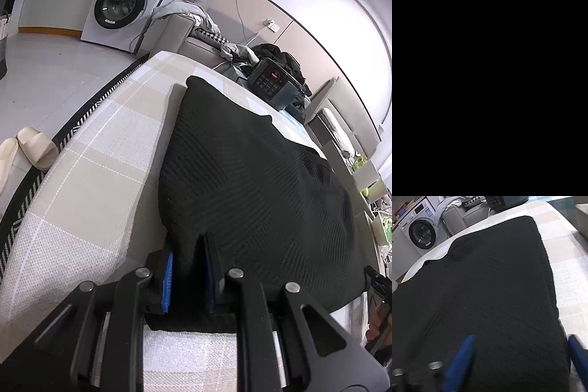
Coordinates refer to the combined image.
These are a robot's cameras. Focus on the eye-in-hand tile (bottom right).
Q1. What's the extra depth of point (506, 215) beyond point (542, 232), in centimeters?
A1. ~19.5 centimetres

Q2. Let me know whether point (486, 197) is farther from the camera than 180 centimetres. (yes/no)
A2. no

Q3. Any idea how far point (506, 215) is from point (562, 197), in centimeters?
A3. ~54.4 centimetres

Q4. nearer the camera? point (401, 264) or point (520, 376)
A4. point (520, 376)

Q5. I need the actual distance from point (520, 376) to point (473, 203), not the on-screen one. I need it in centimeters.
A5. ~197.5 centimetres

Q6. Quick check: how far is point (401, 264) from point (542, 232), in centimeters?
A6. ~324.0 centimetres

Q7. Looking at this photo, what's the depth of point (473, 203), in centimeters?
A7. ~160.8 centimetres

